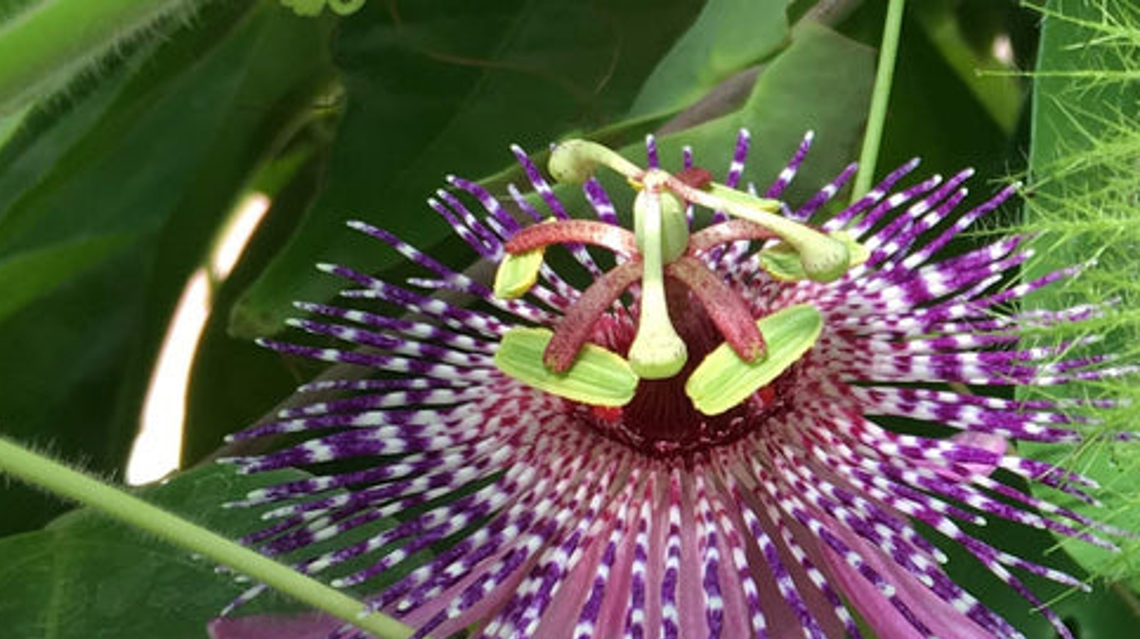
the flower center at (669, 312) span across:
28 millimeters.
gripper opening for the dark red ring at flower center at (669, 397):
17 millimeters.
